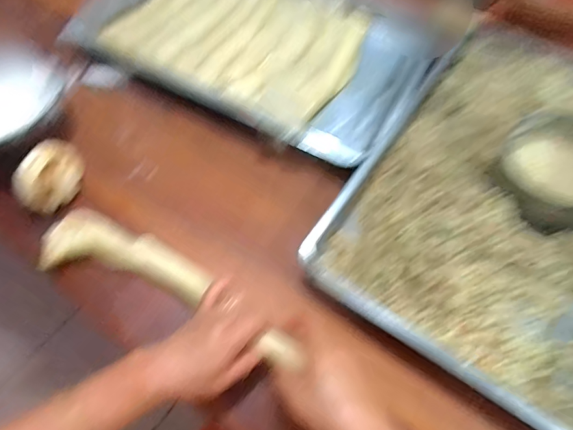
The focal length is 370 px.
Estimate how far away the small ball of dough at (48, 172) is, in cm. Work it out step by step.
Endpoints: (48, 139), (48, 215)
Real span ≈ 11.4 cm
Span in pixels = 215 - 139 = 76 px
Depth = focal length × real span / span in pixels = 370 × 11.4 / 76 = 55.5 cm
